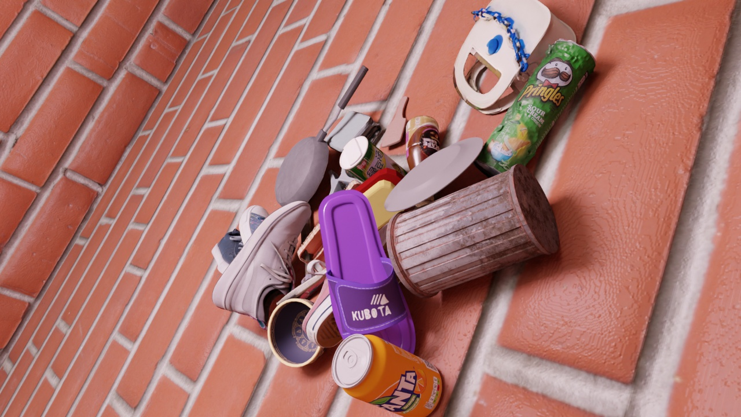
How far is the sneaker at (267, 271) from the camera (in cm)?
102.4
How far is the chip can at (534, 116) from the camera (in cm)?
79.0
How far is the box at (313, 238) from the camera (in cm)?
99.4
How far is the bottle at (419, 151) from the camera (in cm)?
92.5
